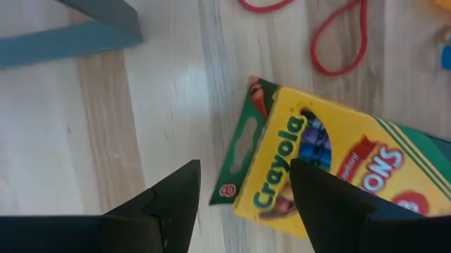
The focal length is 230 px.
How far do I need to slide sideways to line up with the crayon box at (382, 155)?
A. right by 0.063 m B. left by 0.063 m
A
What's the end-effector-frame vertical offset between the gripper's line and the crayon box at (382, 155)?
Up by 0.007 m
